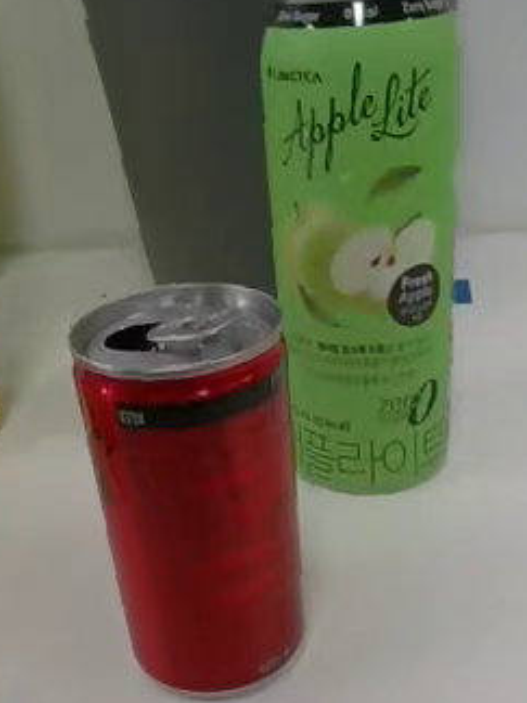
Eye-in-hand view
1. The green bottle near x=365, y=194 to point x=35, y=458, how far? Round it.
It comes to 18 cm.
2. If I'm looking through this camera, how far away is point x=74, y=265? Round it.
About 59 cm.
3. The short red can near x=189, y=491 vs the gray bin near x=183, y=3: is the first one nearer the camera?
Yes.
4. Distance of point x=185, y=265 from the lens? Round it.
Its depth is about 45 cm.
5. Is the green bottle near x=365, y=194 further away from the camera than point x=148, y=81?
No.
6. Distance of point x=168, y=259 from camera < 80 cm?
Yes.
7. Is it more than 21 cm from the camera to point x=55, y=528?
Yes.
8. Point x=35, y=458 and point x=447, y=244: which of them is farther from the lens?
Point x=35, y=458 is further away.
